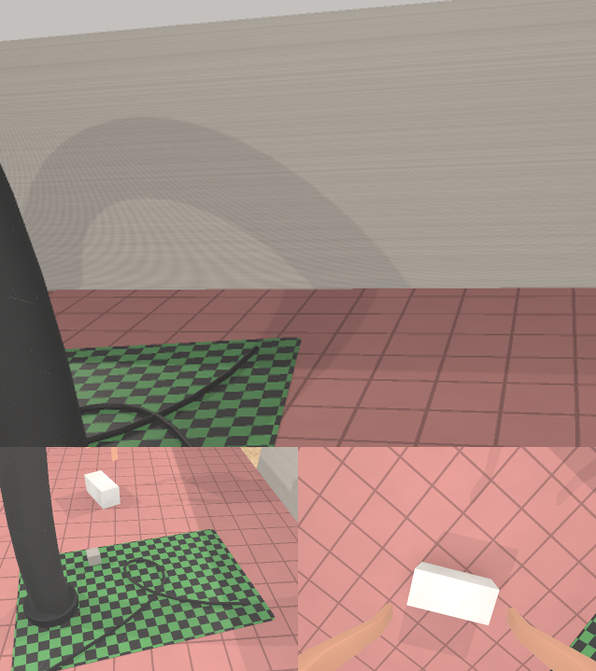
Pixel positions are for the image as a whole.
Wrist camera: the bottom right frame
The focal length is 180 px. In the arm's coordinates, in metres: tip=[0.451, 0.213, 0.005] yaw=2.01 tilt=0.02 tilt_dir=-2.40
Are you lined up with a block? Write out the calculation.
Block: pixel (453, 593)
Spot straight below the gripper: (450, 588)
Offset right in the picture ≈ 0.004 m
Offset up in the picture ≈ -0.006 m
Picture right, in the arm's axes = (cos(yaw), sin(yaw)) = (cos(2.01), sin(2.01)) = (-0.425, 0.905)
Picture up, in the arm's axes = (-sin(yaw), cos(yaw)) = (-0.905, -0.425)
Move = offset right × picture right + offset up × picture up = 0.004 × (-0.425, 0.905) + (-0.006) × (-0.905, -0.425) = (0.004, 0.006) m
Target = tip + move = (0.451, 0.213) + (0.004, 0.006) = (0.455, 0.219) m
Distance to move = √(0.004² + 0.006²) = 0.007 m
Lined up (within 0.02 m)? 0.007 < 0.02, so yes
